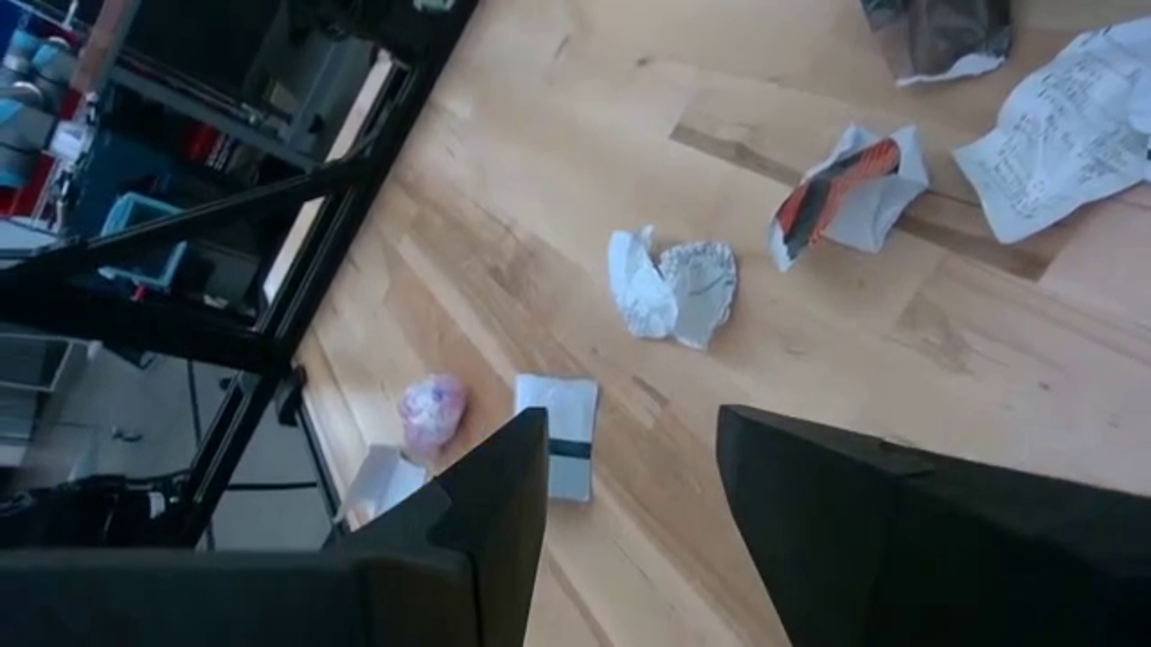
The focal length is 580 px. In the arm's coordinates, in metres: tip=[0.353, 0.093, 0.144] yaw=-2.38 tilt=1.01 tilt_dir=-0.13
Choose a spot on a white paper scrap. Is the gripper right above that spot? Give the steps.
White paper scrap: pixel (1061, 155)
Going straight down, the gripper lands at: (901, 486)
Error right in the picture ~ 0.070 m
Error up in the picture ~ 0.106 m
Picture right, in the arm's axes = (cos(yaw), sin(yaw)) = (cos(-2.38), sin(-2.38)) = (-0.724, -0.690)
Picture up, in the arm's axes = (-sin(yaw), cos(yaw)) = (0.690, -0.724)
Move = error right * picture right + error up * picture up = 0.070 * (-0.724, -0.690) + 0.106 * (0.690, -0.724) = (0.022, -0.125) m
Goal = tip + move = (0.353, 0.093) + (0.022, -0.125) = (0.375, -0.032) m
Length of the move = sqrt(0.022**2 + (-0.125)**2) = 0.127 m
Lined up (within 0.02 m)? 0.127 >= 0.02, so no
